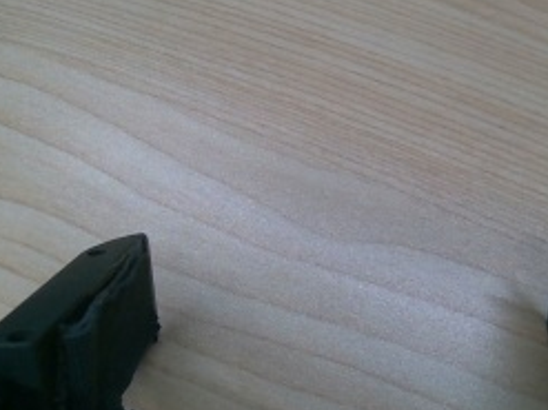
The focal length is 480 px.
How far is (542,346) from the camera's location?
95 millimetres

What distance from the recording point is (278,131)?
12.8 centimetres

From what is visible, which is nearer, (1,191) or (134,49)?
(1,191)

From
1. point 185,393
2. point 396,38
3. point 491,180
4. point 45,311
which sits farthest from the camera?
point 396,38

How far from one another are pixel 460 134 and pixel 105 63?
10.2cm

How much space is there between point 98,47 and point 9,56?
2.6cm

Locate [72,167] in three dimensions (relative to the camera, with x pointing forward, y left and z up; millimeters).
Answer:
(127, 51, 9)

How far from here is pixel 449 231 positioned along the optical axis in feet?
0.362

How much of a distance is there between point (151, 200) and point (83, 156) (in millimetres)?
24

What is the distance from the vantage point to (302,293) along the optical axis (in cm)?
10.5

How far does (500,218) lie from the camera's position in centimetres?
11.1

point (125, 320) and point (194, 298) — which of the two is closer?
point (125, 320)

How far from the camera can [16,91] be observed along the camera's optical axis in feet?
0.463

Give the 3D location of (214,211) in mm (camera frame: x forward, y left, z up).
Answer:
(117, 14, -2)

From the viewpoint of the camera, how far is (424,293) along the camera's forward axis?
0.103 m

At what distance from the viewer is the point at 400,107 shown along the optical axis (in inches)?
5.13

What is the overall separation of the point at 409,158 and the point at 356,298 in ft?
0.133

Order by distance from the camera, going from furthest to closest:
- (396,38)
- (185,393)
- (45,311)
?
(396,38) → (185,393) → (45,311)

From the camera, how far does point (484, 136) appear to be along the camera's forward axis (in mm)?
124

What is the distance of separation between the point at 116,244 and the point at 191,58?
75 millimetres

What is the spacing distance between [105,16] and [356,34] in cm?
7.8

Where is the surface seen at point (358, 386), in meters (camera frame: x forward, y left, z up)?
(0.094, -0.017, -0.037)

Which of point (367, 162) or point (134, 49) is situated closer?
point (367, 162)
